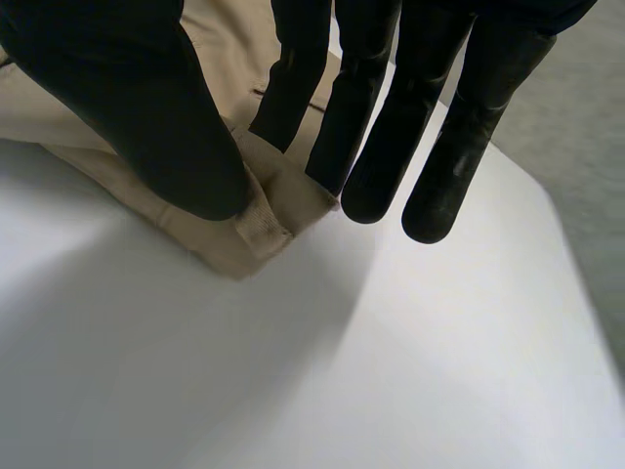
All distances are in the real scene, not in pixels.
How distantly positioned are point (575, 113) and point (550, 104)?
0.039 metres

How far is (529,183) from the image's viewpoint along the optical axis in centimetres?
61.2

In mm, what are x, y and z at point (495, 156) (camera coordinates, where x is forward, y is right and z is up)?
(593, 289, 115)

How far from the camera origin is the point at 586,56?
53.8 cm

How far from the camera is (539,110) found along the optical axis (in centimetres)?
59.3

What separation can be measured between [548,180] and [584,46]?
0.662ft

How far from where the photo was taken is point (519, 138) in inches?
24.55

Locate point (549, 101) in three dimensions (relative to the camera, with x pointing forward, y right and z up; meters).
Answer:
(0.581, 0.367, 0.199)

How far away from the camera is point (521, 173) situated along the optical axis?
0.624 metres

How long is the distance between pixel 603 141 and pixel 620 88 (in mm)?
76

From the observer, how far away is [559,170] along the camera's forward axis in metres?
0.622

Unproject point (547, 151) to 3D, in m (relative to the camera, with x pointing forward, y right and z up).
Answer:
(0.615, 0.384, 0.128)

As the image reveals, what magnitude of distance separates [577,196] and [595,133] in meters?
0.105

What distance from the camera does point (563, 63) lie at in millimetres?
553

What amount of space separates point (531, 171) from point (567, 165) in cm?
5.1

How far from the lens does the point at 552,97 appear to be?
57.8 centimetres

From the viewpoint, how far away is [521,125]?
2.011 ft
